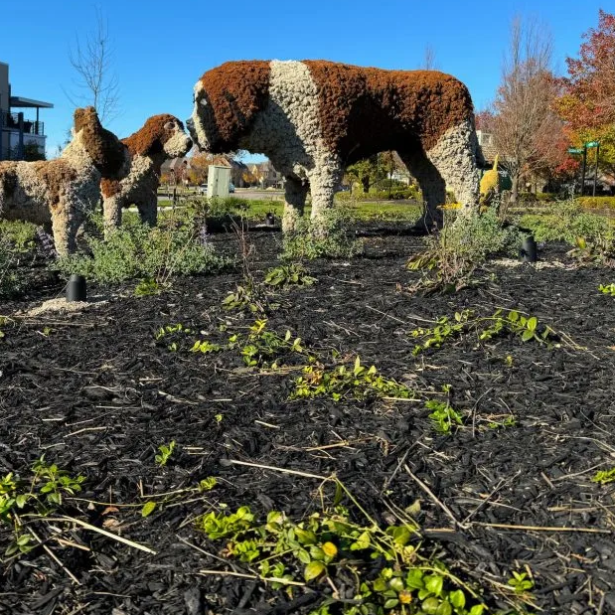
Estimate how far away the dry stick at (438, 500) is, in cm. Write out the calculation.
Edge pixels: (403, 466), (464, 528)
True span ≈ 31.7 cm
Apparent span = √((464 − 403)² + (528 − 466)²) = 87 px
Focal length ≈ 660 px
Distance from the camera = focal length × true span / apparent span = 660 × 31.7 / 87 = 240.5 cm
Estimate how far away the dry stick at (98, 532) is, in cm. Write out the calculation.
Edge pixels: (60, 517), (156, 552)
True span ≈ 34.8 cm
Apparent span = √((156 − 60)² + (552 − 517)²) = 102 px
Distance from the camera = focal length × true span / apparent span = 660 × 34.8 / 102 = 225.2 cm
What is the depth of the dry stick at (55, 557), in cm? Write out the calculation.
Edge pixels: (26, 526), (79, 585)
True span ≈ 25.9 cm
Apparent span = √((79 − 26)² + (585 − 526)²) = 79 px
Distance from the camera = focal length × true span / apparent span = 660 × 25.9 / 79 = 216.4 cm
